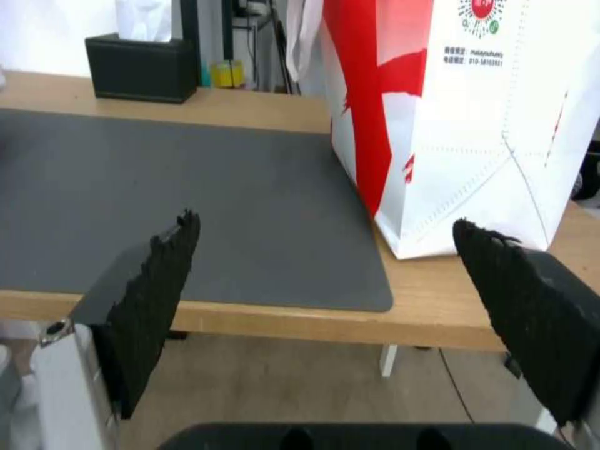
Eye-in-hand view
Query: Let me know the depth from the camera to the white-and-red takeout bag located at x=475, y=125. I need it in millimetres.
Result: 284 millimetres.
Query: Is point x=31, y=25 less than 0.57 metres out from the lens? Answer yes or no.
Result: No.
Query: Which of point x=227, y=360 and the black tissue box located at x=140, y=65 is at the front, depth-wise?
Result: The black tissue box located at x=140, y=65.
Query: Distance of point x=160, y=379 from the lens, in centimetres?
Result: 119.3 centimetres.
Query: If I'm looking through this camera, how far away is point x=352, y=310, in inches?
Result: 11.1 inches.
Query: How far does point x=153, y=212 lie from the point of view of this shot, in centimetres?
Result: 37.5 centimetres.
